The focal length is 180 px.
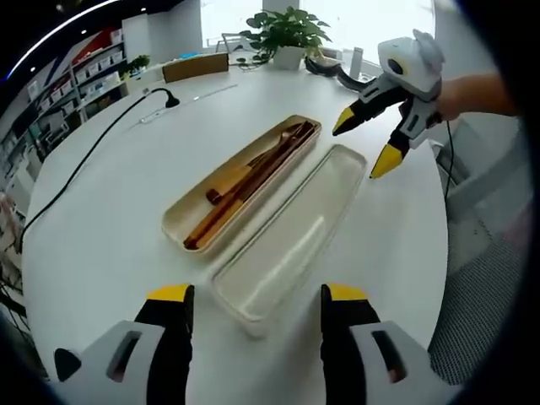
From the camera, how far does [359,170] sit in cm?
20.9

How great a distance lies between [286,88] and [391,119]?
316 mm

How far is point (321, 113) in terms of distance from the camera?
1.042 ft

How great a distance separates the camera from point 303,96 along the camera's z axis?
38.3 centimetres

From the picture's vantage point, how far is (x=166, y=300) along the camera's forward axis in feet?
0.25

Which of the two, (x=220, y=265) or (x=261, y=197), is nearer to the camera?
(x=220, y=265)

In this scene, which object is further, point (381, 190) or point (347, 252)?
point (381, 190)

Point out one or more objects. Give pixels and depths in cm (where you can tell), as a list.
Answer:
- potted plant [286,34]
- utensils [253,173]: 18.1 cm
- worktop [110,245]
- cutlery case [180,215]: 14.5 cm

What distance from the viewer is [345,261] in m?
0.14

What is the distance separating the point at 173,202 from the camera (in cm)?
17.0

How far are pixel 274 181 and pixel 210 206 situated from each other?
6.8 cm

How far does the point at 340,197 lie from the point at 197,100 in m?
0.39

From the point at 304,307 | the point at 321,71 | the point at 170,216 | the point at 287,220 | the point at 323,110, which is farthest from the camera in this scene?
the point at 321,71

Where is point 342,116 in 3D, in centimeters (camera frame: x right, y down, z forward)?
(11.2, -12.6, 21.5)

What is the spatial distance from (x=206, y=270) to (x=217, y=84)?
0.55 metres

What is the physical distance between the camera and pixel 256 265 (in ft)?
0.44

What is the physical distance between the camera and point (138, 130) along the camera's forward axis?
28.0cm

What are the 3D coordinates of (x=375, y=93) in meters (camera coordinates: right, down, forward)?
(0.153, -0.152, 0.173)
